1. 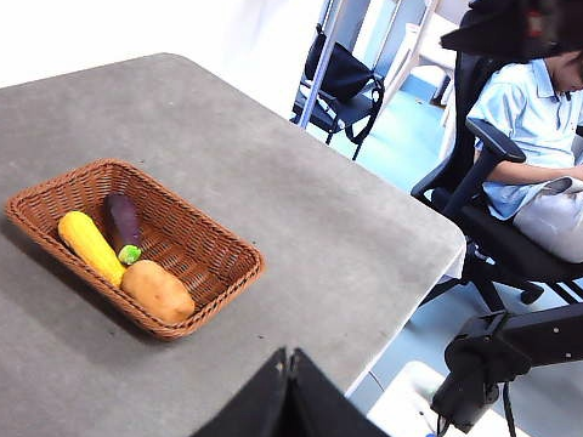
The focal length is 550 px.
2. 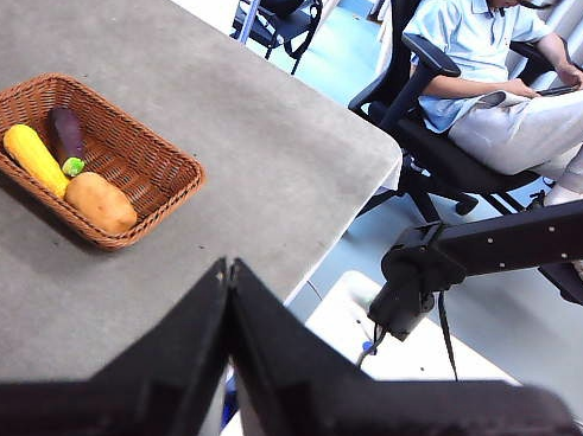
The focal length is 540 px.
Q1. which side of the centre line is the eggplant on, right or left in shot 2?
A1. left

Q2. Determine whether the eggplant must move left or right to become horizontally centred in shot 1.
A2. right

